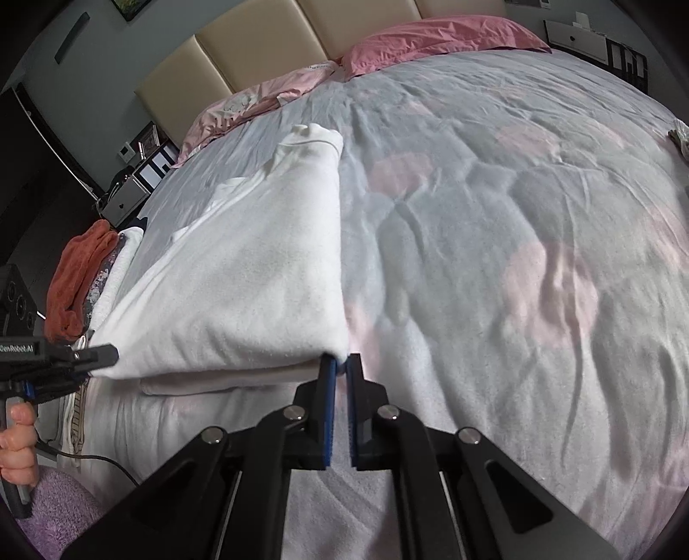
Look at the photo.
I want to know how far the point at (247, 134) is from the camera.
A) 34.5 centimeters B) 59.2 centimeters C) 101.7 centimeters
B

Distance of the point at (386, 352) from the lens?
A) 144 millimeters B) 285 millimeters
A

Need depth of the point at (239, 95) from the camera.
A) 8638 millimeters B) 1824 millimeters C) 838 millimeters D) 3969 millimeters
C

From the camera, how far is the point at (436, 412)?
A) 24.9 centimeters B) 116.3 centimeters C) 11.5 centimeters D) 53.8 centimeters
C

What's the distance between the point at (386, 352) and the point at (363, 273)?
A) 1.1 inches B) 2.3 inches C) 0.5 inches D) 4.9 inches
B

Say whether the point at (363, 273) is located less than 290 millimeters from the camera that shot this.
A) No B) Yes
B

